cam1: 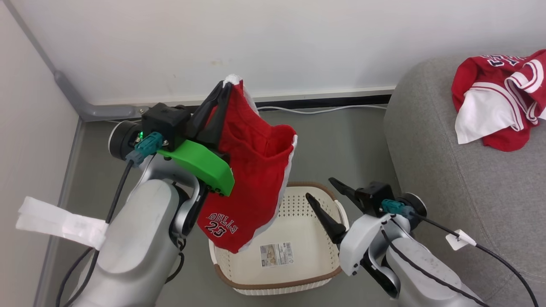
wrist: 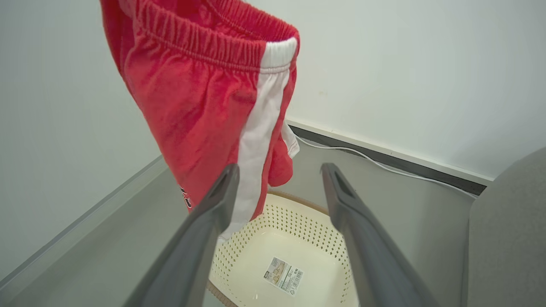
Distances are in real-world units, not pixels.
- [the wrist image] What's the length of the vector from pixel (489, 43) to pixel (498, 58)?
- 1.3 inches
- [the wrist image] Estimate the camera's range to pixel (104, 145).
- 19.6 inches
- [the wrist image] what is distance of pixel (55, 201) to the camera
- 16.6 inches
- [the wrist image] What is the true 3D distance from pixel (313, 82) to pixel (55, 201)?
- 27.2 inches
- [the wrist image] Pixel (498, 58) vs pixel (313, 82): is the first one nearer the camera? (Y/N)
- Y
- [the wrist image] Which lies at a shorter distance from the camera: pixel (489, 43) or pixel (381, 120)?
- Pixel (489, 43)
